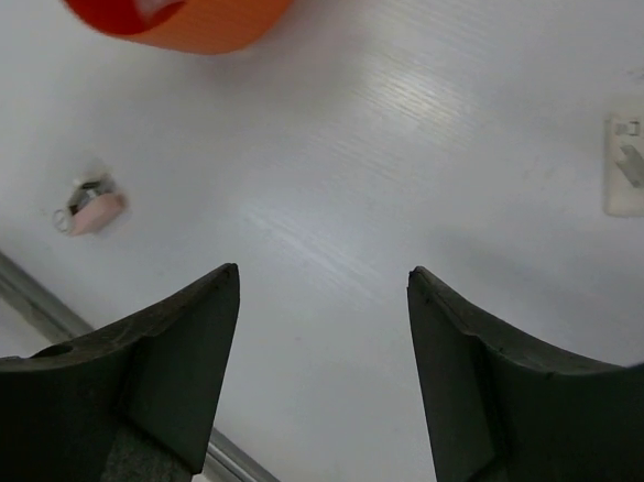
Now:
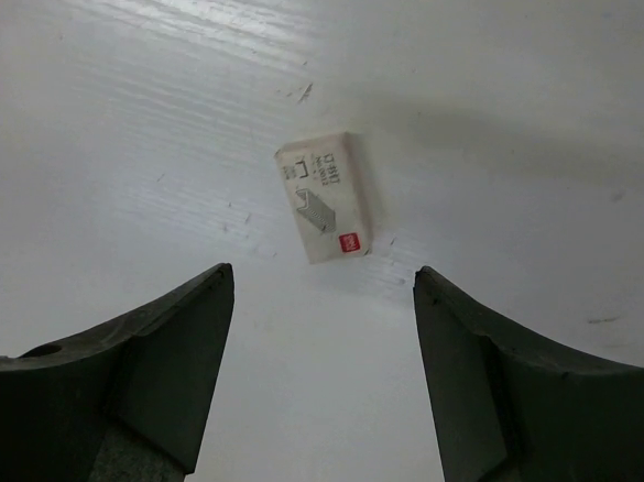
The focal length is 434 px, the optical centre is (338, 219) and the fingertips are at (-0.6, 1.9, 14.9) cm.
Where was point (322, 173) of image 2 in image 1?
out of view
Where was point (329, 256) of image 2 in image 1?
[630, 209]
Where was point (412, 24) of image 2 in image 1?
out of view
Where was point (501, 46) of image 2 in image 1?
out of view
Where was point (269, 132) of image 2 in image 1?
[601, 100]
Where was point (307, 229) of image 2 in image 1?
[618, 181]
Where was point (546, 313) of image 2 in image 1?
out of view
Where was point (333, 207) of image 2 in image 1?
out of view
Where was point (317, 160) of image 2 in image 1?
out of view
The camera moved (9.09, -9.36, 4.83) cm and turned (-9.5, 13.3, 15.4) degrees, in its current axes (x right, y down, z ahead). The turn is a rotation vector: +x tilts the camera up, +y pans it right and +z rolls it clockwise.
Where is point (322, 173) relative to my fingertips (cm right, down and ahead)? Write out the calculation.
Same point in image 1: out of view, so can't triangulate
Estimated depth ≈ 18.2 cm
Right of the camera = (x − centre x) × depth ÷ focal length = (322 − 338) × 18.2 ÷ 434 = -0.7 cm
Down from the camera = (y − centre y) × depth ÷ focal length = (173 − 219) × 18.2 ÷ 434 = -1.9 cm
Offset = (right, down, depth) − fingertips = (-0.7, -1.9, 18.2) − (-0.6, 1.9, 14.9) = (-0.1, -3.8, 3.3) cm
Would the fingertips close on that exact spot? no
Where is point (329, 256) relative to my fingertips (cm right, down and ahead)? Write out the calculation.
Same point in image 1: (630, 209)
Lens distortion: small
With the camera's turn undone = (630, 209) rotated by (9.5, -13.3, -15.4) degrees = (488, 83)
Shift in y = 83 − 256 = -173 px
Pixels from centre = 83 − 219 = -136 px
Depth = (focal length × move down − pixels from centre × move ahead) ÷ shift = (434 × (-9.36) − (-136) × 4.83) ÷ (-173) = (-4062.24 − (-656.88)) ÷ (-173) = -3405.36 ÷ (-173) = 19.7 cm
Right of the camera = (x − centre x) × depth ÷ focal length = (329 − 338) × 19.7 ÷ 434 = -0.4 cm
Down from the camera = (y − centre y) × depth ÷ focal length = (256 − 219) × 19.7 ÷ 434 = 1.7 cm
Offset = (right, down, depth) − fingertips = (-0.4, 1.7, 19.7) − (-0.6, 1.9, 14.9) = (0.2, -0.2, 4.8) cm
Would the fingertips close on that exact spot? no
